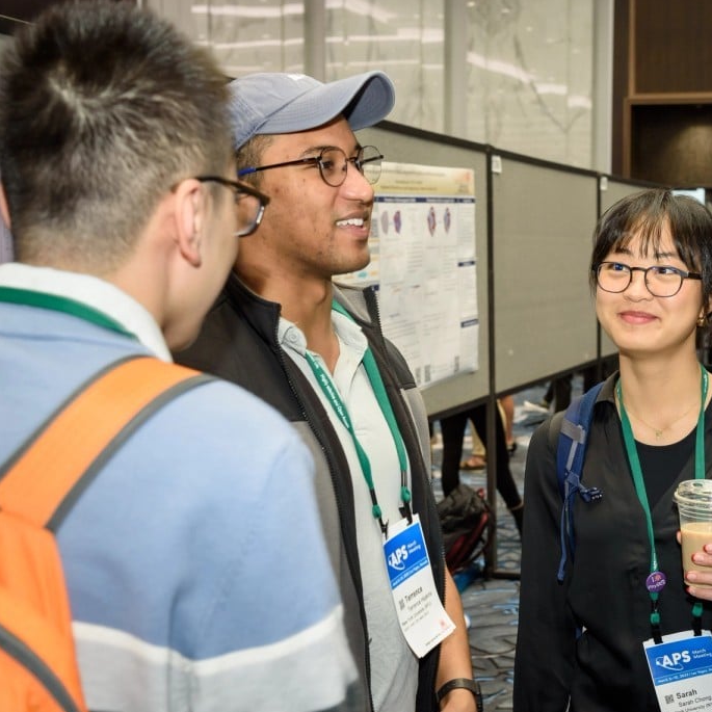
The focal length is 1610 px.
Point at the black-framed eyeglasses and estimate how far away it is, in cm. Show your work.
Position in the image: (333, 164)
Edges: (239, 169), (385, 158)
Apparent span = sqrt((385 - 239)^2 + (169 - 158)^2) = 146 px
Actual span: about 17.3 cm
Depth = focal length * actual span / apparent span = 1610 * 17.3 / 146 = 190.8 cm
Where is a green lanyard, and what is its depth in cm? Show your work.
Position in the image: (642, 498)
Edges: (658, 640), (703, 366)
Apparent span = sqrt((703 - 658)^2 + (640 - 366)^2) = 278 px
Actual span: about 35.0 cm
Depth = focal length * actual span / apparent span = 1610 * 35.0 / 278 = 202.7 cm
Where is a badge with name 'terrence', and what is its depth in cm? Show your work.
Position in the image: (415, 588)
Edges: (397, 521), (429, 651)
Apparent span = sqrt((429 - 397)^2 + (651 - 521)^2) = 134 px
Actual span: about 15.7 cm
Depth = focal length * actual span / apparent span = 1610 * 15.7 / 134 = 188.6 cm
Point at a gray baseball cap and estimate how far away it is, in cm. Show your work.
Position in the image: (305, 103)
Edges: (230, 109), (393, 96)
Apparent span = sqrt((393 - 230)^2 + (109 - 96)^2) = 164 px
Actual span: about 19.0 cm
Depth = focal length * actual span / apparent span = 1610 * 19.0 / 164 = 186.5 cm
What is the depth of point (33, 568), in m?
1.22
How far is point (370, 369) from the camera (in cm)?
196.9
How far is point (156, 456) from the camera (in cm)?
124.0
